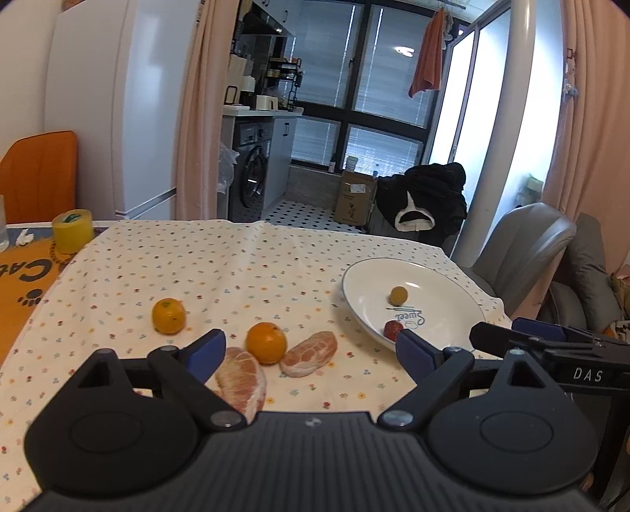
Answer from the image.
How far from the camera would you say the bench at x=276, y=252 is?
19.2in
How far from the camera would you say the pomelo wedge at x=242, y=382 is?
9.4in
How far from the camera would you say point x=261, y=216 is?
95.3in
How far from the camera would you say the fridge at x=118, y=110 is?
26.6in
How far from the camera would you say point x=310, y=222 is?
100.6in
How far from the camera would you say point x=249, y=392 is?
9.0in
